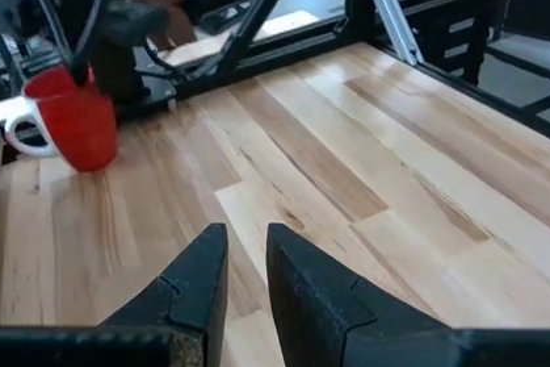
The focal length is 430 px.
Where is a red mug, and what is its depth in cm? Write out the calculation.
Location: (80, 120)
Endpoints: (26, 103), (115, 131)
Size in the image = √((115 − 26)² + (131 − 103)²) = 93 px
True size ≈ 9.8 cm
Depth = focal length × true size ÷ size in the image = 430 × 9.8 ÷ 93 = 45.3 cm
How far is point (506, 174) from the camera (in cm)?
37.9
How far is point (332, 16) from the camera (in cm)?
65.1
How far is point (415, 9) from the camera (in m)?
0.643
